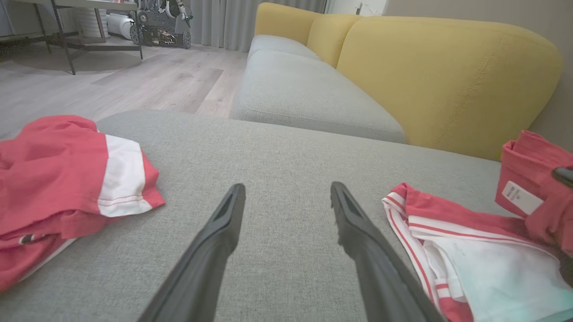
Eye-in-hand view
[INFO] the yellow backrest seen at (447, 80)/the garment seen at (470, 250) closer to camera: The garment
[INFO] farthest of the spot at (204, 19) and the spot at (146, 19): The spot at (204, 19)
[INFO] point-to-point distance the yellow backrest seen at (447, 80)–the spot at (433, 162): 360 millimeters
[INFO] camera-to-spot at (433, 162) distance: 418 millimeters
[INFO] point-to-point distance the spot at (466, 86)–the spot at (316, 244): 647 millimeters
[INFO] the spot at (316, 244) depth from viewpoint: 216 millimeters
